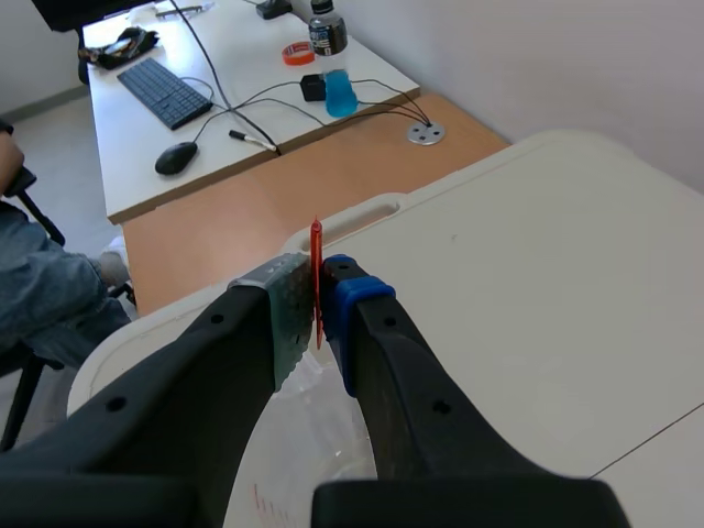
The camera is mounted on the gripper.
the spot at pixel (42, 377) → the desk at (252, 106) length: 116.1 cm
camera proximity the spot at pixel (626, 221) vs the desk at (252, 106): The spot at pixel (626, 221)
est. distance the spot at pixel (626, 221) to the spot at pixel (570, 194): 5.3 cm
